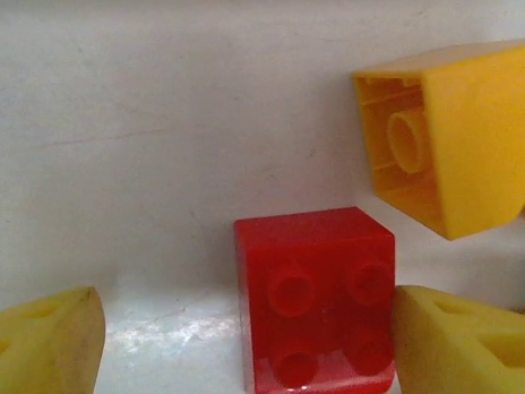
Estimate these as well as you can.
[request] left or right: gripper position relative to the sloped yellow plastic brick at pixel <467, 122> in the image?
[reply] left
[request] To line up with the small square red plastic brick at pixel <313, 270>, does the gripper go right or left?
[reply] right
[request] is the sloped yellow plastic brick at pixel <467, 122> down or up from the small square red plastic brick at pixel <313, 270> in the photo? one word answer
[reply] up
